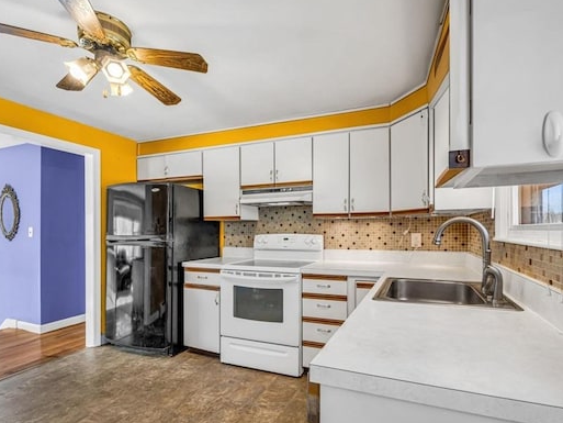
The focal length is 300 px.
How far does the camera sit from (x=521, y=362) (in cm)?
69

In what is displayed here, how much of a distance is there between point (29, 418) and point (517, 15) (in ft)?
10.1

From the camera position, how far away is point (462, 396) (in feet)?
1.90

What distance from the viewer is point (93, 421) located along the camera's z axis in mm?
1966

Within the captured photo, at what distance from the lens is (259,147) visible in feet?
10.1

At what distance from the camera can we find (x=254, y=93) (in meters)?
2.44

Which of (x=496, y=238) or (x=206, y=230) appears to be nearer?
(x=496, y=238)

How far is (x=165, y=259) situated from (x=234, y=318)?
0.88 metres

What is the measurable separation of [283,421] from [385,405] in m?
1.53

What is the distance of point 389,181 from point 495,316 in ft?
5.28

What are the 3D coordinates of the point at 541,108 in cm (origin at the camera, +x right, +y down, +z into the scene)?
(50, -20, 54)

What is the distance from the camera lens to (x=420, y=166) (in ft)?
7.41

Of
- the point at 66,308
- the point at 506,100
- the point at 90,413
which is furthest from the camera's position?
the point at 66,308

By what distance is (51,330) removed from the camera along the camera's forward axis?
3.85 m

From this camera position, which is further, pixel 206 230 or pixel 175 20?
pixel 206 230

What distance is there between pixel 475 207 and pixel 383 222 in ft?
3.95

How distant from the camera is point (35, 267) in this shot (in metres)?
3.86

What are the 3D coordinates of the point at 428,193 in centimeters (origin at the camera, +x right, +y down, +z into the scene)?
(107, -13, 211)

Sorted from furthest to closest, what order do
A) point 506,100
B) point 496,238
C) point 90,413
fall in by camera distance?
1. point 90,413
2. point 496,238
3. point 506,100

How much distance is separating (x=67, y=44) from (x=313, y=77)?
1.39 m

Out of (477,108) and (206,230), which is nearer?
(477,108)

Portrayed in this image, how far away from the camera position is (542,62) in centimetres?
55

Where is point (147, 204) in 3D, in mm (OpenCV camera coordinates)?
(-1275, -58, 3012)
